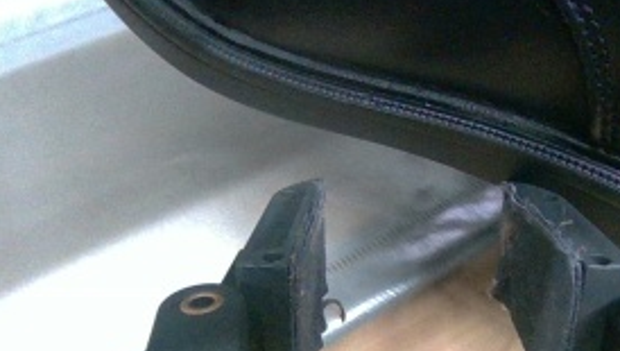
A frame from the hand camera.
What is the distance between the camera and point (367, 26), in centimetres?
approx. 12 centimetres
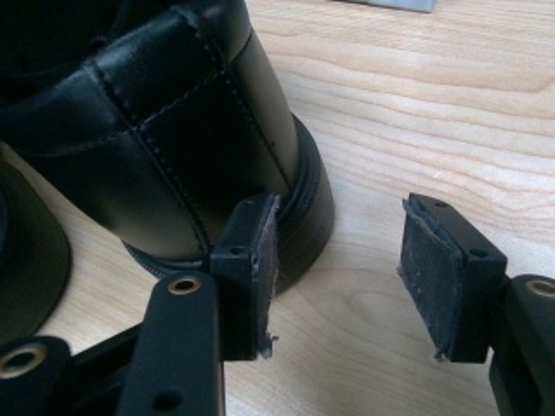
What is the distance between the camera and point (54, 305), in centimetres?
approx. 17 centimetres
